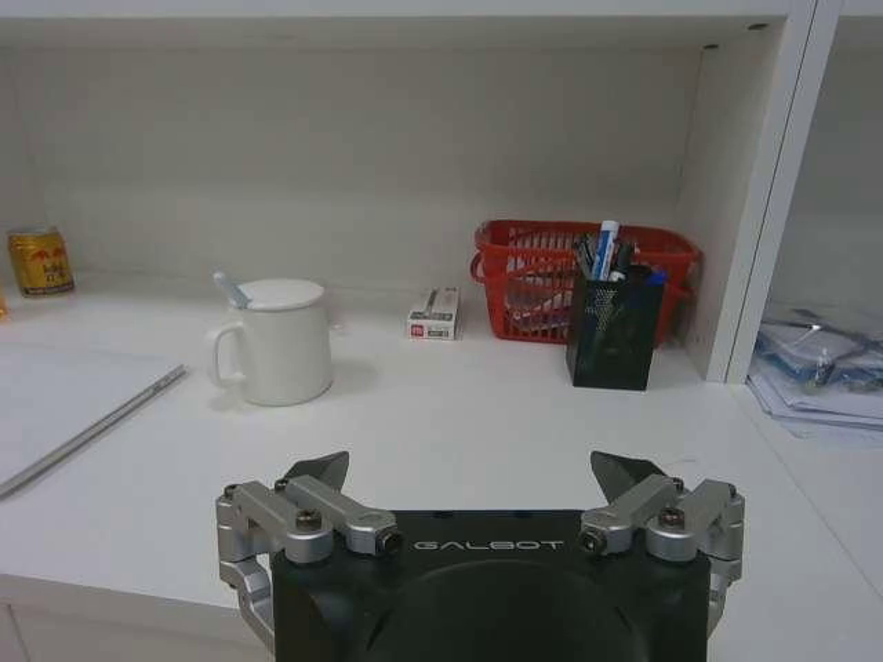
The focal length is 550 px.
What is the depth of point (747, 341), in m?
0.535
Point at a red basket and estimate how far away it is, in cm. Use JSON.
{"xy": [538, 269], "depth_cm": 59.0}
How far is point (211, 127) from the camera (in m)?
0.775
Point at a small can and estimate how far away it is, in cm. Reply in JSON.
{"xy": [40, 261], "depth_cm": 73.5}
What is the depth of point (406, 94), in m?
0.720
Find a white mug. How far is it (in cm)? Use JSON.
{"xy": [276, 341], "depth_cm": 47.0}
